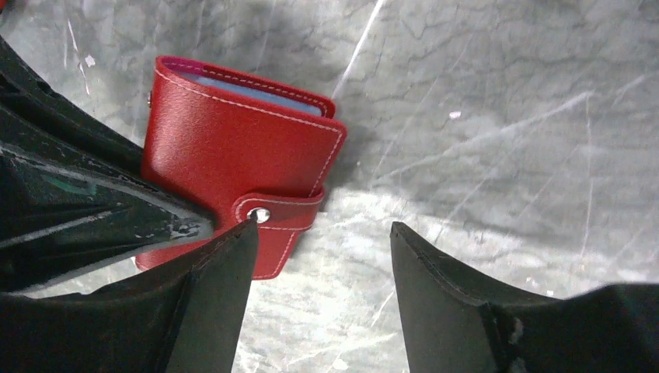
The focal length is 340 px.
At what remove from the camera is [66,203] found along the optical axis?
0.130 m

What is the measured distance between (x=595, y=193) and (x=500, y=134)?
4.4cm

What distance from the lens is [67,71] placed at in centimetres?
20.1

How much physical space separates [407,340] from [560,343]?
8.0cm

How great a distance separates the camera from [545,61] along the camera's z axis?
0.397 feet

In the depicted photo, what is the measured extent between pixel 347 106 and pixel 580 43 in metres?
0.089

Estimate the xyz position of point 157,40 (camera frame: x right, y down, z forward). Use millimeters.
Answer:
(-92, -74, 172)

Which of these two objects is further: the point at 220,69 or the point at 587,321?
the point at 220,69

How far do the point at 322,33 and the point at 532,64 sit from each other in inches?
3.28

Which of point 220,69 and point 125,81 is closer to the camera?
point 220,69

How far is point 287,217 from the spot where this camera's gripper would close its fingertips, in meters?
0.020

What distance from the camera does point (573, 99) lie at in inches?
4.83

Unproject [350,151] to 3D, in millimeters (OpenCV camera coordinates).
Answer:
(7, -16, 161)

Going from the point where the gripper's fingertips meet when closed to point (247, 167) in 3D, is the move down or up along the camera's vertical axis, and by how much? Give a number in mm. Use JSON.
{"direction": "up", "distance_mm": 26}

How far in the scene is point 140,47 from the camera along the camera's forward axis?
17.7cm

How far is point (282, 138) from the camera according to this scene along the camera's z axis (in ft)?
0.445

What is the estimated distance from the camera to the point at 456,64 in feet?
0.429

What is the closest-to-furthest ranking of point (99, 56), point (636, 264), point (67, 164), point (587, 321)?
1. point (587, 321)
2. point (67, 164)
3. point (636, 264)
4. point (99, 56)

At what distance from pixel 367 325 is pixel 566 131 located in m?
0.148

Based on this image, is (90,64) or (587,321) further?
(90,64)

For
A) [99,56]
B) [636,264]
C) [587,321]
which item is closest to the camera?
[587,321]

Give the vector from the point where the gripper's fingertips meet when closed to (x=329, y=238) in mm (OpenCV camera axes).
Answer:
(2, 11, 38)

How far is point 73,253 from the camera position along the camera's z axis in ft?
0.464

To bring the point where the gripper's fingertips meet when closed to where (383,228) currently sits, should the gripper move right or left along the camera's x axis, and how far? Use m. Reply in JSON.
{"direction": "right", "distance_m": 0.030}

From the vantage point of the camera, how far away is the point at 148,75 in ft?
0.598

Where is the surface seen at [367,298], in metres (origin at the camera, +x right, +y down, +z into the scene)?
(0.018, 0.066, 0.196)

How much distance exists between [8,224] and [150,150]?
0.056 metres
